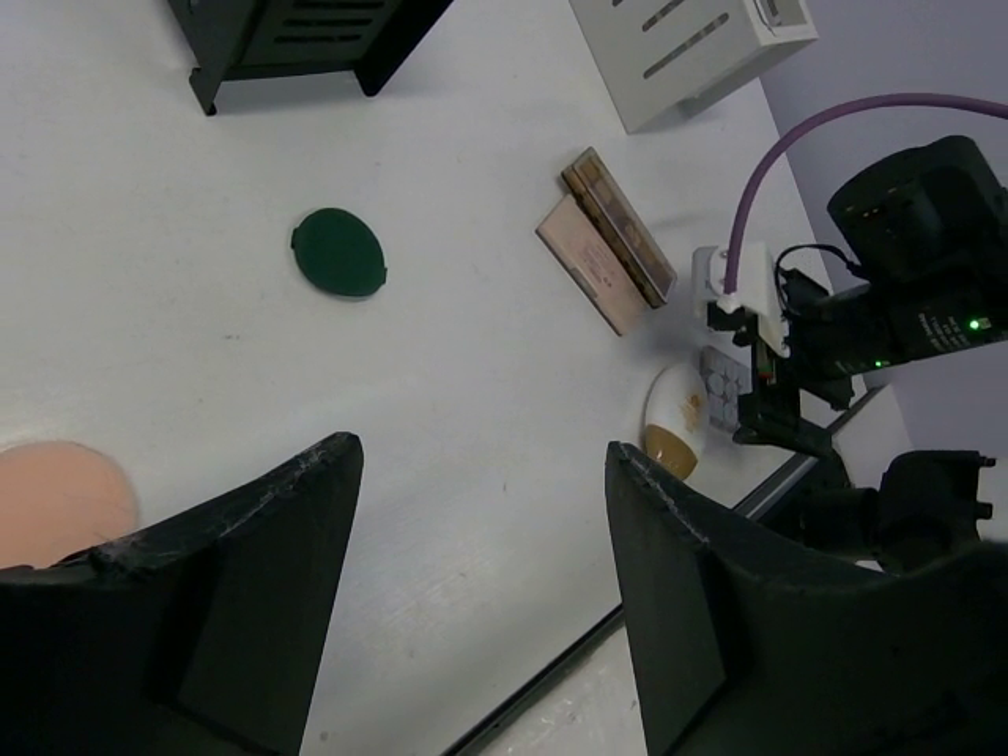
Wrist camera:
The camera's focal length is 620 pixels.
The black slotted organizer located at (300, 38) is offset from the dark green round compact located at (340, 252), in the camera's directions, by 1.1 cm left, 9.8 cm up and 3.8 cm back.
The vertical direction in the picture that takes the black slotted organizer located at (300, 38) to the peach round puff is down.
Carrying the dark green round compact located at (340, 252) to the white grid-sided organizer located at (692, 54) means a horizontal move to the right in the frame.
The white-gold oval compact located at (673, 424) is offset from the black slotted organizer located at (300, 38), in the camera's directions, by 22.5 cm right, 20.0 cm down and 15.5 cm forward.
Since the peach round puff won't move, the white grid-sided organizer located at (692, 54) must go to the left in the image to meet it.
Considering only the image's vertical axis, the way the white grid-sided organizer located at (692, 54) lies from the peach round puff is up.
